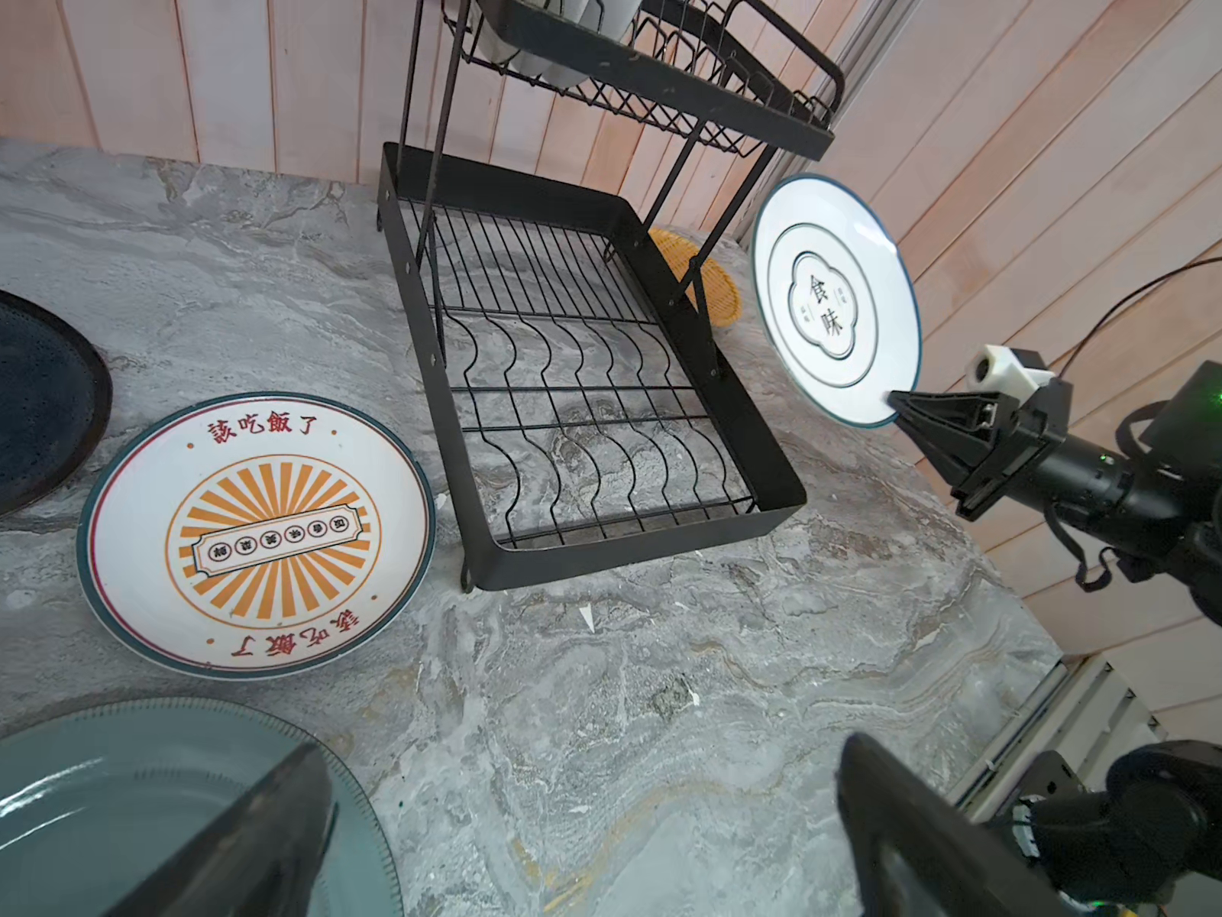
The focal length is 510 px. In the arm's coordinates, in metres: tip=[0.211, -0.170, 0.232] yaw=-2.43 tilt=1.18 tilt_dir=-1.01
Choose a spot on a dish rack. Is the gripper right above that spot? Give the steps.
Dish rack: pixel (609, 450)
Going straight down, the gripper lands at: (415, 869)
Error right in the picture: about 0.116 m
Error up in the picture: about 0.292 m
Picture right, in the arm's axes = (cos(yaw), sin(yaw)) = (cos(-2.43), sin(-2.43)) = (-0.757, -0.653)
Picture up, in the arm's axes = (-sin(yaw), cos(yaw)) = (0.653, -0.757)
Move = error right * picture right + error up * picture up = 0.116 * (-0.757, -0.653) + 0.292 * (0.653, -0.757) = (0.103, -0.297) m
Target = tip + move = (0.211, -0.170) + (0.103, -0.297) = (0.314, -0.467) m
Length of the move = sqrt(0.103^2 + (-0.297)^2) = 0.314 m
Lined up (within 0.02 m)? 0.314 >= 0.02, so no
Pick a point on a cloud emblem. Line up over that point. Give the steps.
Cloud emblem: pixel (823, 300)
Going straight down, the gripper lands at: (415, 869)
Error right in the picture: about 0.240 m
Error up in the picture: about 0.350 m
Picture right, in the arm's axes = (cos(yaw), sin(yaw)) = (cos(-2.43), sin(-2.43)) = (-0.757, -0.653)
Picture up, in the arm's axes = (-sin(yaw), cos(yaw)) = (0.653, -0.757)
Move = error right * picture right + error up * picture up = 0.240 * (-0.757, -0.653) + 0.350 * (0.653, -0.757) = (0.047, -0.422) m
Target = tip + move = (0.211, -0.170) + (0.047, -0.422) = (0.258, -0.592) m
Length of the move = sqrt(0.047^2 + (-0.422)^2) = 0.425 m
Lined up already (within 0.02 m)? 0.425 >= 0.02, so no
